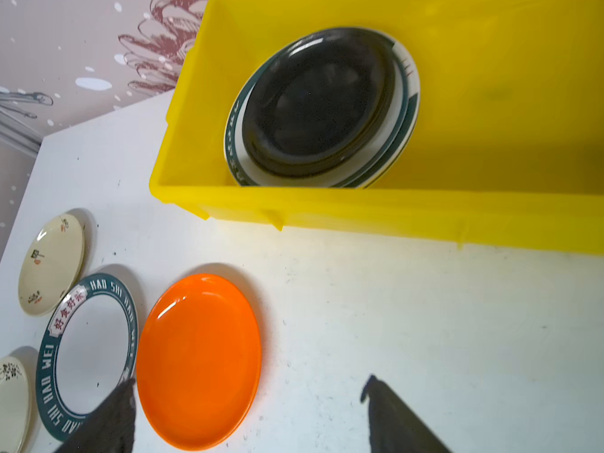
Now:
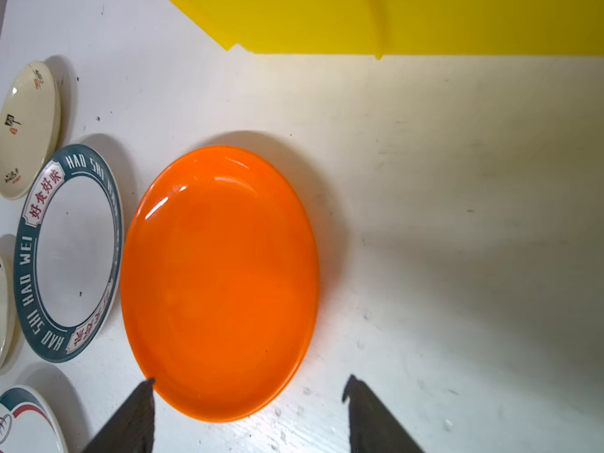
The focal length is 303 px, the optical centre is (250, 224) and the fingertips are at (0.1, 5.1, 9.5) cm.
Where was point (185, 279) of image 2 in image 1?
[180, 356]
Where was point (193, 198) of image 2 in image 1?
[187, 305]
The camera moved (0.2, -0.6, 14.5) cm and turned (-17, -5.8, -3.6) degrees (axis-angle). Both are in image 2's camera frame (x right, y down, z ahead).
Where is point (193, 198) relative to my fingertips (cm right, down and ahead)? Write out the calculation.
Same point in image 1: (187, 305)
Lens distortion: small
With the camera's turn undone = (187, 305) rotated by (17, 5.8, 3.6) degrees = (218, 210)
Disparity in x = 218 - 193 = 25 px
Pixels from centre = 218 - 250 = -32 px
Depth = (focal length × move right - pixels from centre × move ahead) / disparity = (303 × 0.2 - (-32) × 14.5) / 25 = (60.6 - (-464)) / 25 = 524.6 / 25 = 21.0 cm
Right of the camera = (x - centre x) × depth / focal length = (193 - 250) × 21.0 / 303 = -4.0 cm
Down from the camera = (y - centre y) × depth / focal length = (198 - 224) × 21.0 / 303 = -1.8 cm
Offset = (right, down, depth) - fingertips = (-4.0, -1.8, 21.0) - (0.1, 5.1, 9.5) = (-4.1, -6.9, 11.5) cm
Between the fingers? no
